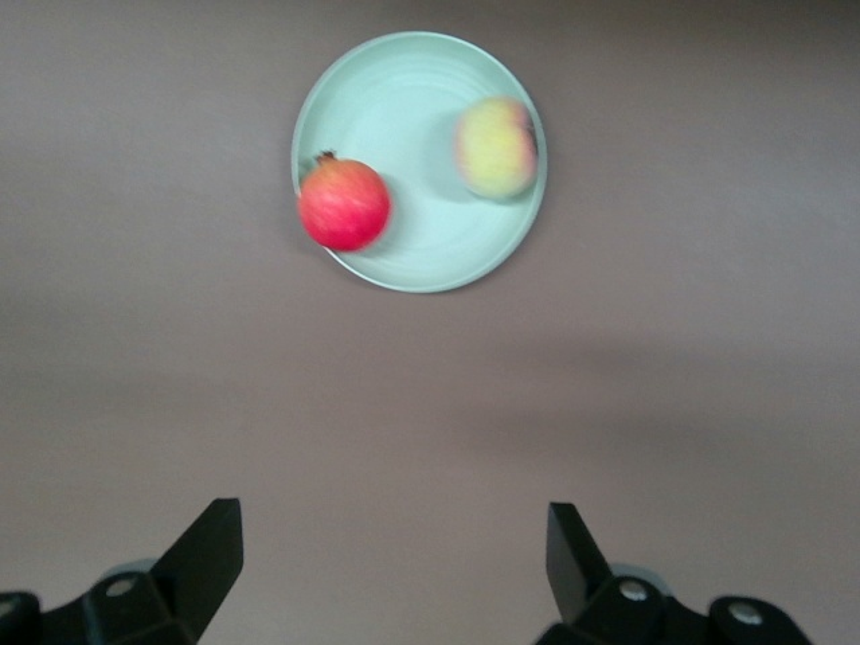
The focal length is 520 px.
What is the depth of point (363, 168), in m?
0.44
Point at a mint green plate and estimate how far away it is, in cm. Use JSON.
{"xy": [383, 108], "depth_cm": 48.0}
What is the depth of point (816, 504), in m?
0.53
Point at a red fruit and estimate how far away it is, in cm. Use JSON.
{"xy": [344, 202], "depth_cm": 42.4}
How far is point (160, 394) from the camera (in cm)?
53.8
